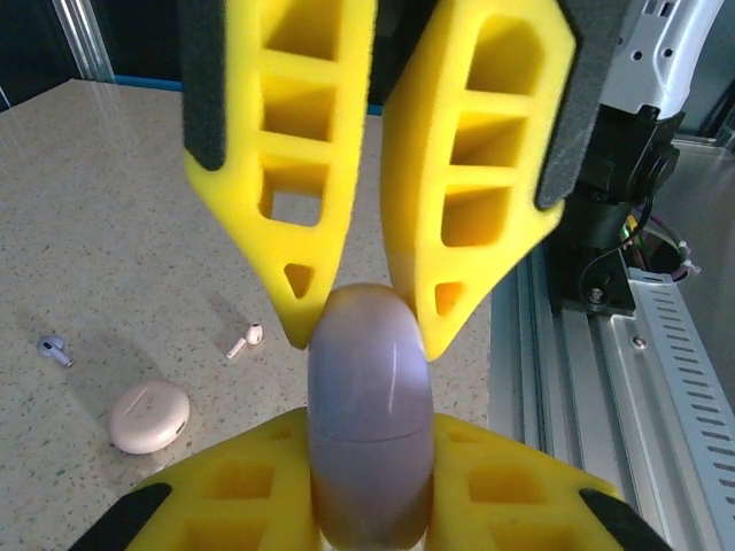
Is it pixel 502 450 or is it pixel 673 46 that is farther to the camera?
pixel 673 46

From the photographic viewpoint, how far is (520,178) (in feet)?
0.230

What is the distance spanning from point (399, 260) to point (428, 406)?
0.088 feet

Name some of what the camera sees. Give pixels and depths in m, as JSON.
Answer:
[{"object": "pink bud", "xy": [244, 341], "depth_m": 0.343}, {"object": "pink case", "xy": [149, 416], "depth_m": 0.277}, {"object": "lilac bud", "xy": [52, 348], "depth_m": 0.322}]

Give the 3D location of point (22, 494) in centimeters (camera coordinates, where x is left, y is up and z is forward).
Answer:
(20.1, -12.8, 25.9)

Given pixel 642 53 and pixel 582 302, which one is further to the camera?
pixel 582 302

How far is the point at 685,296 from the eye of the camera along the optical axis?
405 millimetres

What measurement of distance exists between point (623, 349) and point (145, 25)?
82.5cm

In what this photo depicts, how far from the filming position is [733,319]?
0.389 meters

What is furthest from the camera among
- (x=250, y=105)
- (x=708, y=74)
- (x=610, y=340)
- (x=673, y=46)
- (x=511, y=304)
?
(x=708, y=74)

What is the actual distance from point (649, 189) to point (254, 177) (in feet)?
1.236

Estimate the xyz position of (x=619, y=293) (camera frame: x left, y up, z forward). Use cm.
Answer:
(-21.9, -1.6, 38.6)

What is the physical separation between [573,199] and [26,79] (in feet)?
2.594

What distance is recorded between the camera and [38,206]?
1.551 ft

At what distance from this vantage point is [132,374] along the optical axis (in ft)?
1.056

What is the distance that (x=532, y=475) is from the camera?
0.064m

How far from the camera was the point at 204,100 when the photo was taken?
60 mm

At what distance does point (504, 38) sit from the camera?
0.218 ft
